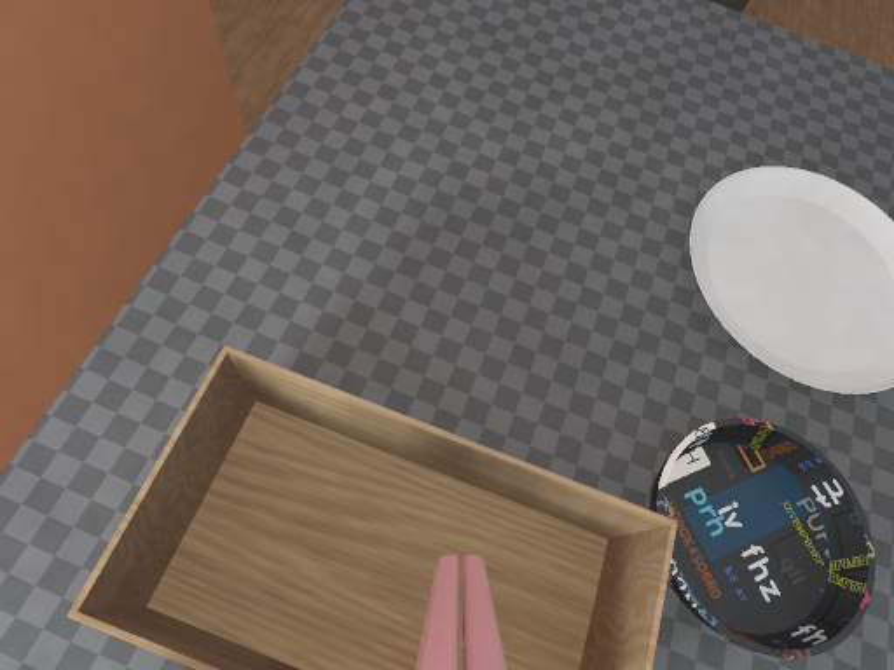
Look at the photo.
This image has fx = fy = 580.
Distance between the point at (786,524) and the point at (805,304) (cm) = 16
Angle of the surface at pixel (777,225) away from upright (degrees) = 90
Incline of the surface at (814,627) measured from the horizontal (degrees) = 72
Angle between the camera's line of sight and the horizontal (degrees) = 65
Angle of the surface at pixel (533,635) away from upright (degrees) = 90
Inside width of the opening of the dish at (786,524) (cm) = 12
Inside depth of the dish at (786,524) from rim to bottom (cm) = 2
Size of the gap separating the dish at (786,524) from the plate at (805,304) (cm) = 5
